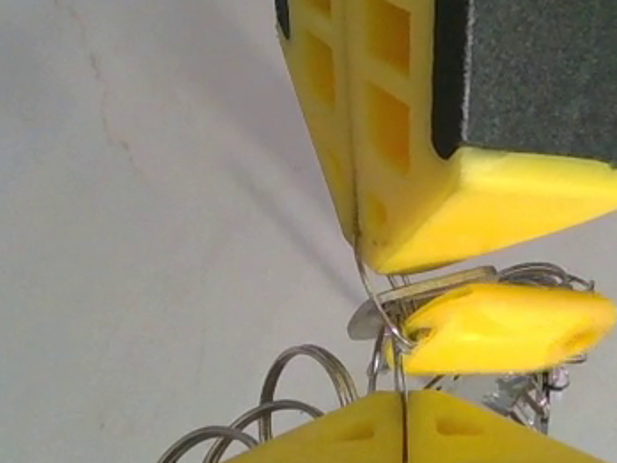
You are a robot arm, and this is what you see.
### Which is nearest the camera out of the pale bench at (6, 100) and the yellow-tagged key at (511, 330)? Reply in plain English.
In the comparison between the pale bench at (6, 100) and the yellow-tagged key at (511, 330), the closer to the camera is the yellow-tagged key.

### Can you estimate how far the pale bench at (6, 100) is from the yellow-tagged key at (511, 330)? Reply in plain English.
The pale bench at (6, 100) lies at a distance from the yellow-tagged key at (511, 330) of about 37.8 cm.

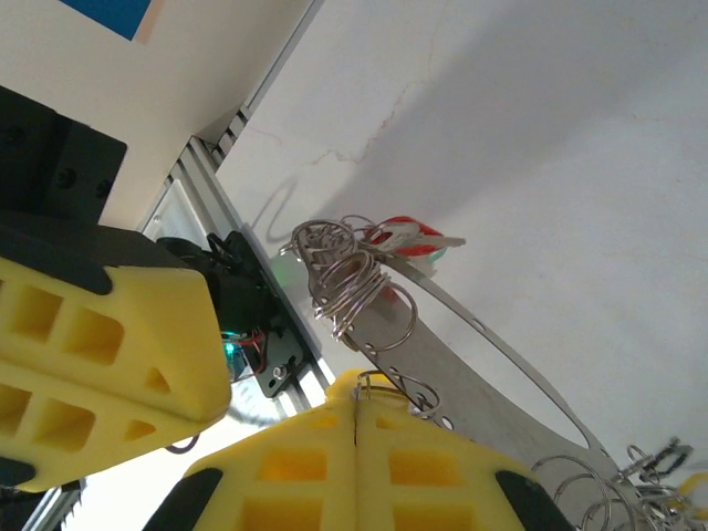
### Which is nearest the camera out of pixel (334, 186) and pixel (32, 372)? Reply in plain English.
In the comparison between pixel (334, 186) and pixel (32, 372), the closer to the camera is pixel (32, 372).

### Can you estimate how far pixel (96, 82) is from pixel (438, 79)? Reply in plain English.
Pixel (96, 82) lies at a distance from pixel (438, 79) of about 42.4 cm.

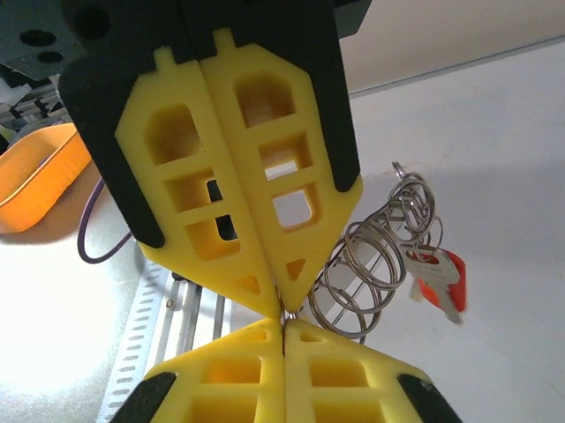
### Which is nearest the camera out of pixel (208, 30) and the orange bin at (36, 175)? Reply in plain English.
In the comparison between pixel (208, 30) and the orange bin at (36, 175), the closer to the camera is pixel (208, 30).

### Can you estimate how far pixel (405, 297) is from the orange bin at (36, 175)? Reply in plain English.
Pixel (405, 297) lies at a distance from the orange bin at (36, 175) of about 58.9 cm.

